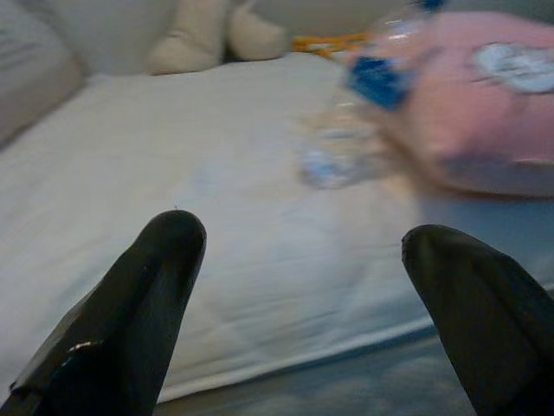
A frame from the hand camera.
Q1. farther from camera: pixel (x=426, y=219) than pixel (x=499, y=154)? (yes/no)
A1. Yes

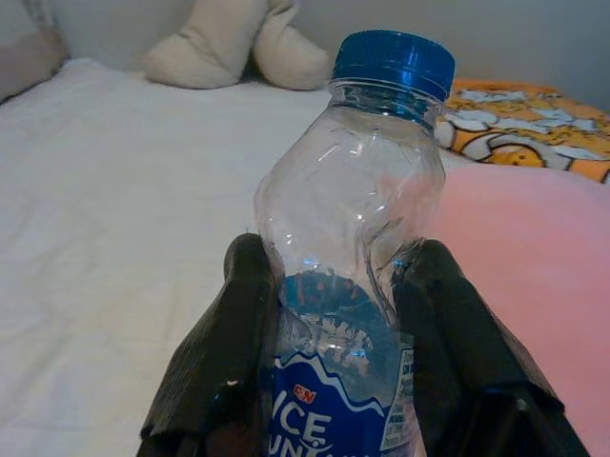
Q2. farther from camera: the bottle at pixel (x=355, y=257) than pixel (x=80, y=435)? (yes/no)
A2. No

